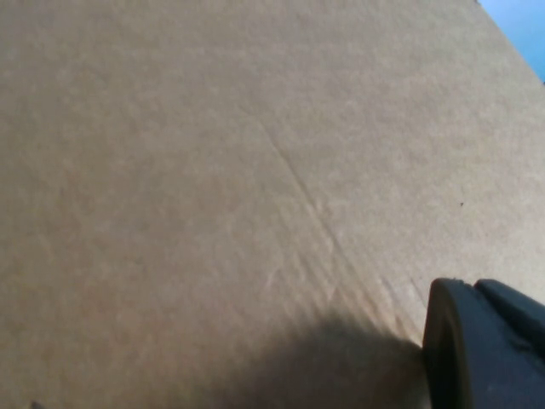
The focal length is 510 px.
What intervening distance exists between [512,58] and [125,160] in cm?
18.6

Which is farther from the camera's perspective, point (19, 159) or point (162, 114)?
point (162, 114)

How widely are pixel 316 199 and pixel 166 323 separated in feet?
0.176

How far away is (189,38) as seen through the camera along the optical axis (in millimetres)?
141

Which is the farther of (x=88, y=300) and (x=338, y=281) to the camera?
(x=338, y=281)

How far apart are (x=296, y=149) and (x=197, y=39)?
1.61 inches

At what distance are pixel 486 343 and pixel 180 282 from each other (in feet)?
0.186

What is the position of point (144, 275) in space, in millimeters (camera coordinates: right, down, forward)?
(-24, 12, 100)

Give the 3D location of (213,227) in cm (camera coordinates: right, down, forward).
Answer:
(-1.2, 0.4, 11.3)

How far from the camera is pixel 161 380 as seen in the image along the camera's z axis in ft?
0.299

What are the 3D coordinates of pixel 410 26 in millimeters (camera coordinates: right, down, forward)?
(55, -71, 200)

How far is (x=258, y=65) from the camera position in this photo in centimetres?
14.9

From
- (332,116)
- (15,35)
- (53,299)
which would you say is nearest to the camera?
(53,299)

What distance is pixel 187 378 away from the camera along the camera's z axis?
0.094m

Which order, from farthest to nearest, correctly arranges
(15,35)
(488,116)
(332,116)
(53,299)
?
(488,116) → (332,116) → (15,35) → (53,299)

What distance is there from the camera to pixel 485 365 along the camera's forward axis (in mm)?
80

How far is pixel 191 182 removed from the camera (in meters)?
0.117

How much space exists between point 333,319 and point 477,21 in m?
0.173

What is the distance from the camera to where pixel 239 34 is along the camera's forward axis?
0.499 ft

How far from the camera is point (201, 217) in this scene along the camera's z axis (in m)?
0.113

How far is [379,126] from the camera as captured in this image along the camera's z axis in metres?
0.161

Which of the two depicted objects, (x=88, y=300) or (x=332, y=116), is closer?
(x=88, y=300)

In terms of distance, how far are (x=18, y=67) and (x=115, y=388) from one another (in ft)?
0.229
